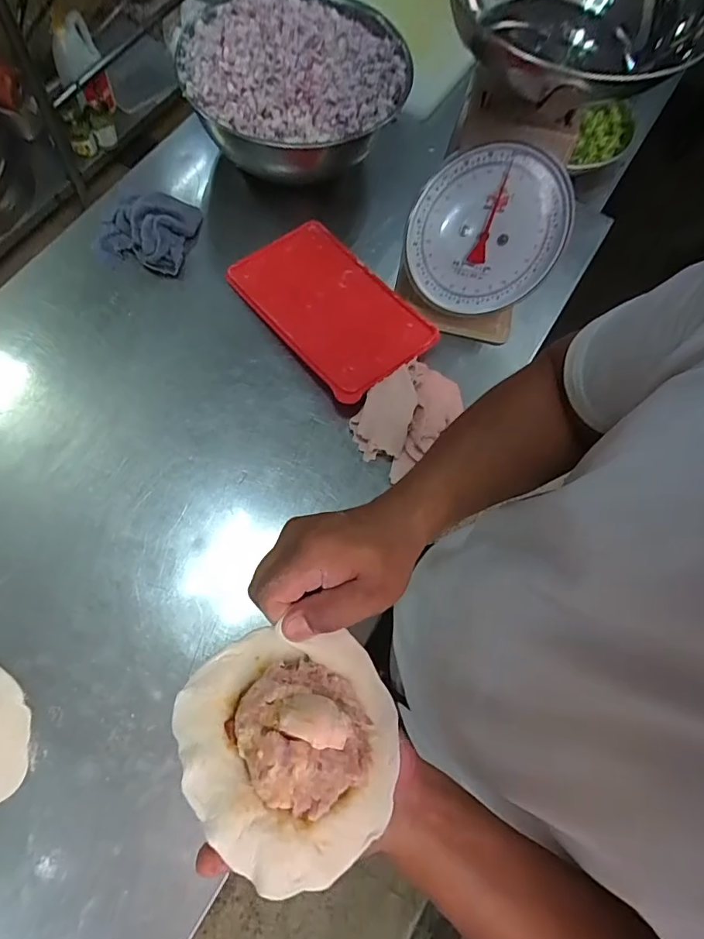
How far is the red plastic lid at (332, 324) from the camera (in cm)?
67.6
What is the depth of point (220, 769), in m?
0.256
